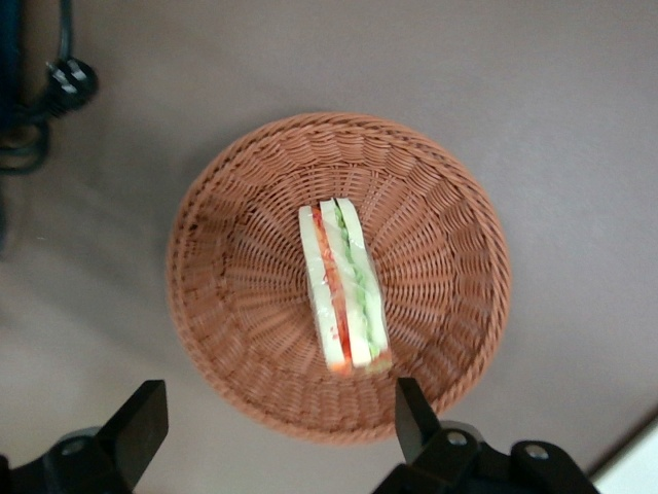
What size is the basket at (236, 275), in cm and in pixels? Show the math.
Actual span ≈ 28.8 cm
Edges: (168, 278), (509, 278)
Span in pixels = 509 - 168 = 341 px
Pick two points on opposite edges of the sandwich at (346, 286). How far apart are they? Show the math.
Actual span ≈ 5.1 cm
Edges: (309, 295), (376, 280)
Span in pixels = √((376 - 309)² + (295 - 280)²) = 69 px
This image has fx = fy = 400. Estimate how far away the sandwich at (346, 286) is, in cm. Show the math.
Distance = focal length · actual span / span in pixels = 400 · 5.1 / 69 = 29.6 cm
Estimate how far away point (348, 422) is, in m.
0.378
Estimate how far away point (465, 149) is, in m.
0.352
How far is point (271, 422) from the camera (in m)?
0.373
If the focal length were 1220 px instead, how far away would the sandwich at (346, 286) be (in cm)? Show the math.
Distance = focal length · actual span / span in pixels = 1220 · 5.1 / 69 = 90.2 cm
